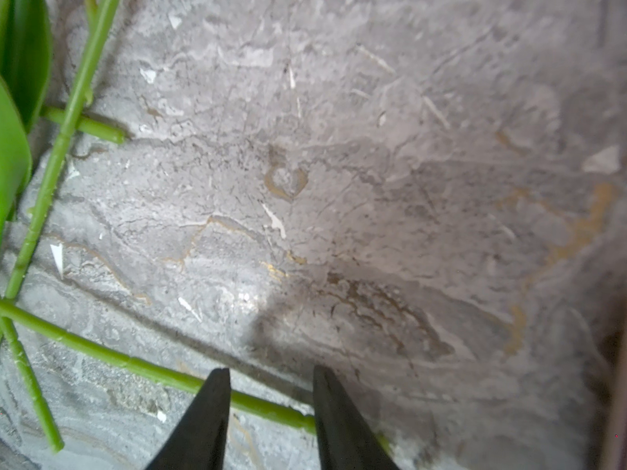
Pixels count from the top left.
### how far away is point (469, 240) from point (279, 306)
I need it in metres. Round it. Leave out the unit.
0.06

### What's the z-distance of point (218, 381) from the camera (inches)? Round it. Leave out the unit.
3

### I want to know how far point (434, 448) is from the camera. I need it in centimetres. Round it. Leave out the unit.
10

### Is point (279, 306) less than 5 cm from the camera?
No.

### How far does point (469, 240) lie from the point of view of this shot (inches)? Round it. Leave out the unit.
3

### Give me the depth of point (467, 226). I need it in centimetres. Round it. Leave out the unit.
8

